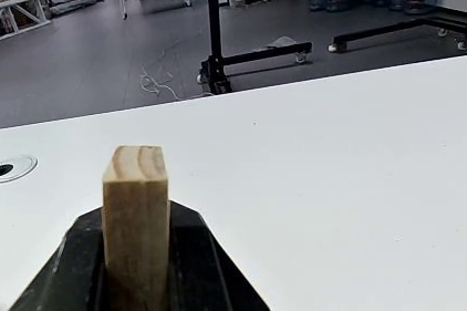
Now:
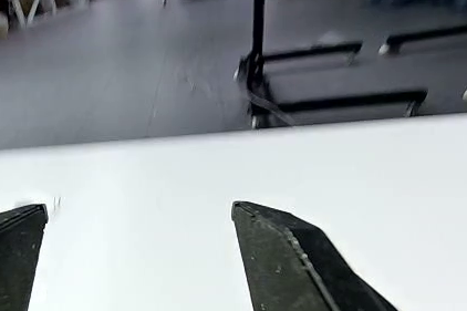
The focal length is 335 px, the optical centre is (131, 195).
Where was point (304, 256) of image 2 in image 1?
on the gripper
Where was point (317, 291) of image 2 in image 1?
on the gripper
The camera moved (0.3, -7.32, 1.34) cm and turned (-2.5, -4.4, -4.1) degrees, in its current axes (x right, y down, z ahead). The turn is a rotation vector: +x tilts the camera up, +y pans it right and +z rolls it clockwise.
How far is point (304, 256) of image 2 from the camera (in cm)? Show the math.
Same point in image 1: it moves with the camera, so can't triangulate
Estimated depth: about 6.5 cm
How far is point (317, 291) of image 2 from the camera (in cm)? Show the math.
Same point in image 1: it moves with the camera, so can't triangulate
Estimated depth: about 5.9 cm
